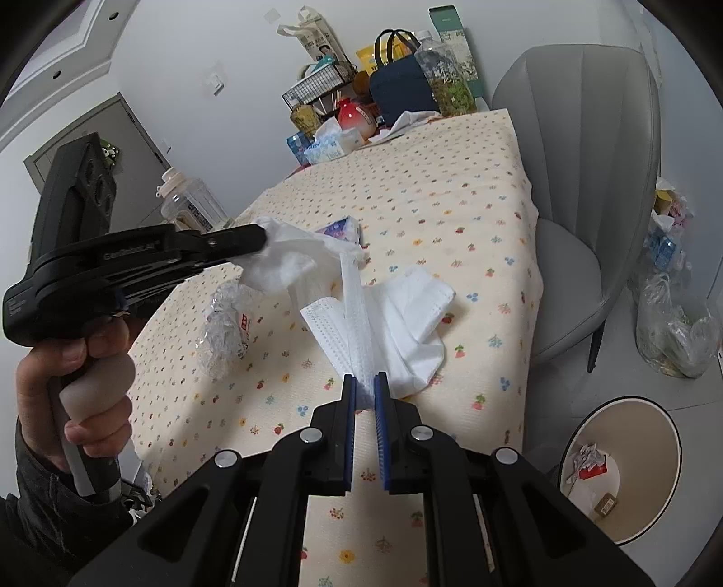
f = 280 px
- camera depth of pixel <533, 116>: 0.43 metres
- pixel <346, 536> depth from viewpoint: 0.10 metres
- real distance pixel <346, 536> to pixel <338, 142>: 0.69 metres
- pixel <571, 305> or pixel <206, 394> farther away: pixel <571, 305>
